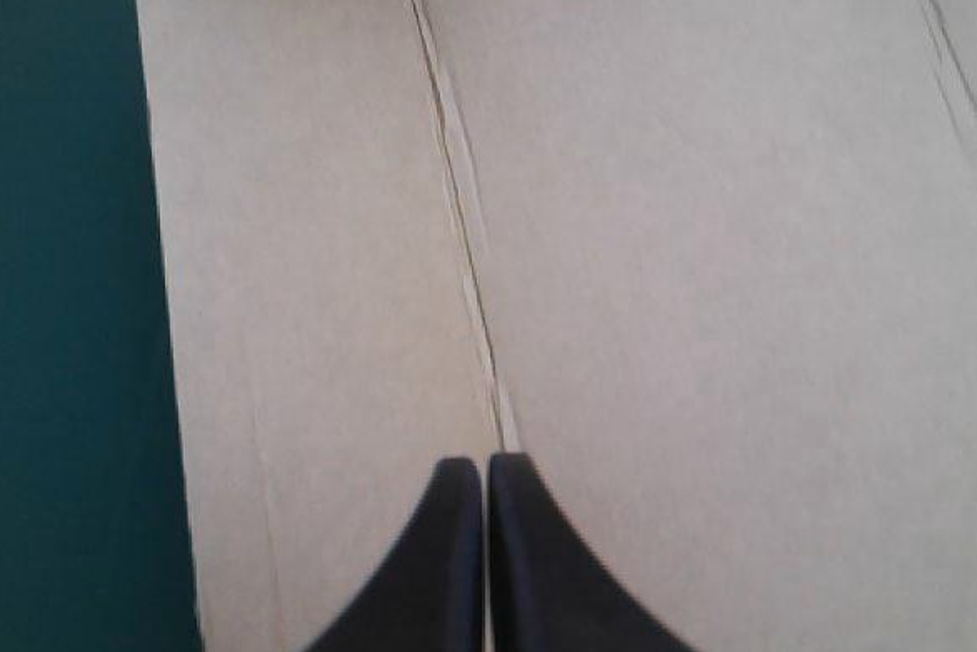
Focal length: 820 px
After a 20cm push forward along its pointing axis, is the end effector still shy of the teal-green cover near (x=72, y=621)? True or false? False
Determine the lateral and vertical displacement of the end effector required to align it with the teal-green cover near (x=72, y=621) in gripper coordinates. 13.0cm left / 11.9cm down
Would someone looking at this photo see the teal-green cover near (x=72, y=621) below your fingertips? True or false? True
